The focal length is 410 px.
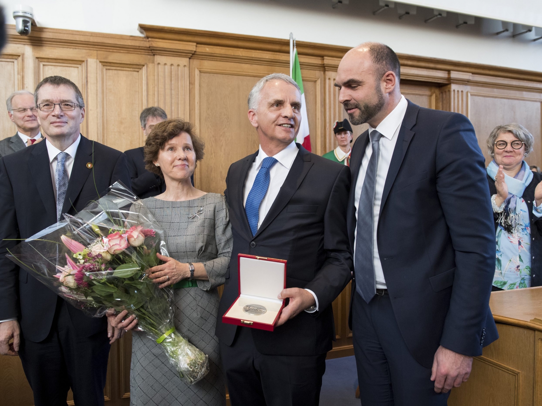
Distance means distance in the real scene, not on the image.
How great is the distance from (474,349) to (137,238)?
1.23m

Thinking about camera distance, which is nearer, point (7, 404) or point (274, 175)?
point (274, 175)

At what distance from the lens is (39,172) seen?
188 centimetres

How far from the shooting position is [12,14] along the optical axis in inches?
132

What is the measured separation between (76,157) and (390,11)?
406 centimetres

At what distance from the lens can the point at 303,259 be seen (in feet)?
5.40

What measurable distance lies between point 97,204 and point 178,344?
26.5 inches

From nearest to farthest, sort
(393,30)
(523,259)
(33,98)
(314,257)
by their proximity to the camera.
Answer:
1. (314,257)
2. (523,259)
3. (33,98)
4. (393,30)

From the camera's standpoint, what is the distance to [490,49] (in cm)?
514

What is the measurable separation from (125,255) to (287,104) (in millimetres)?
924

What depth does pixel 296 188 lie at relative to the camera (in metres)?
1.68

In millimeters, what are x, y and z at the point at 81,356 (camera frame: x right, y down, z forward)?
(-859, 697, 1867)

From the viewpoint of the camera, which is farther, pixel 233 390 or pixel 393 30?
pixel 393 30

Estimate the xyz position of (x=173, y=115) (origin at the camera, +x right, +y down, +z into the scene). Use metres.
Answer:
(-0.90, -0.81, 3.78)

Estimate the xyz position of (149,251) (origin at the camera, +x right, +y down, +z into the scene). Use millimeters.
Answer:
(-482, 192, 1641)

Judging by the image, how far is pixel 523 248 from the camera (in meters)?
2.53

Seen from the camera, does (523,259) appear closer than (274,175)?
No

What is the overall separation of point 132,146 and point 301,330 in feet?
8.99

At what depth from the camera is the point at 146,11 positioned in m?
3.75

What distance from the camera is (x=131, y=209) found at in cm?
171

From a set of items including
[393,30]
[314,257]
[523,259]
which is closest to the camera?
[314,257]

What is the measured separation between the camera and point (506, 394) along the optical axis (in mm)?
1636

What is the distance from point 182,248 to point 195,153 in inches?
19.9
